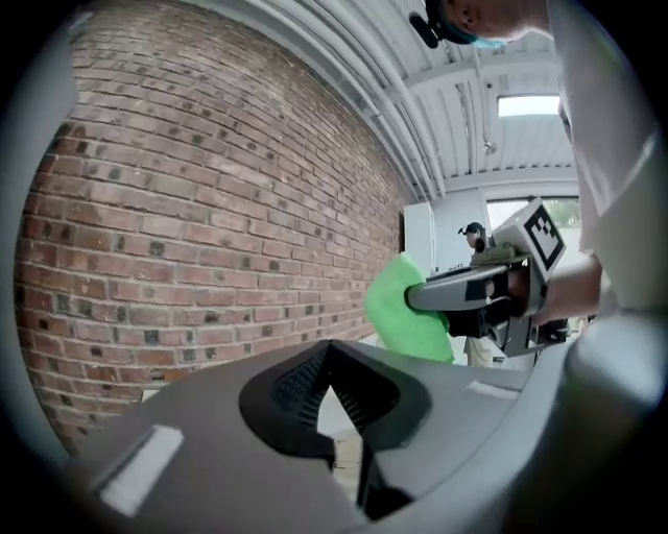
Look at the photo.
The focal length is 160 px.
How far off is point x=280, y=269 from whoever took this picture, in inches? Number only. 22.6
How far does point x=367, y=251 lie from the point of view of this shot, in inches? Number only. 42.0
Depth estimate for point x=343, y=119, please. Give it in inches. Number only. 36.3
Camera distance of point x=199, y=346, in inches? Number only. 13.9
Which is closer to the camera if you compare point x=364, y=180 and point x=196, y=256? point x=196, y=256
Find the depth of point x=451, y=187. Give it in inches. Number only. 90.4
